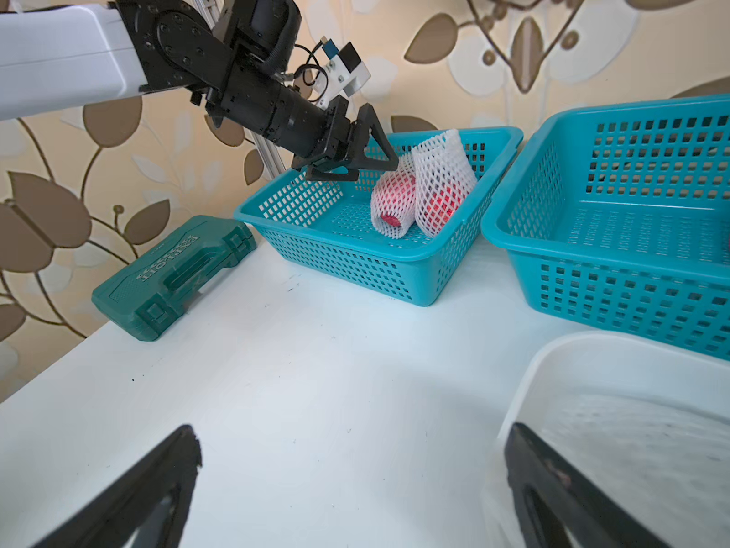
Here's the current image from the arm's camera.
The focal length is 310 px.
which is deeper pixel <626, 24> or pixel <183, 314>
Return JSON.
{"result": "pixel <183, 314>"}

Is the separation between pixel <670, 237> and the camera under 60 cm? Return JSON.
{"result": true}

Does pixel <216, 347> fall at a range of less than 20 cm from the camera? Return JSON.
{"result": false}

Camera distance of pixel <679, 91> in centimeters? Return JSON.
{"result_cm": 34.2}

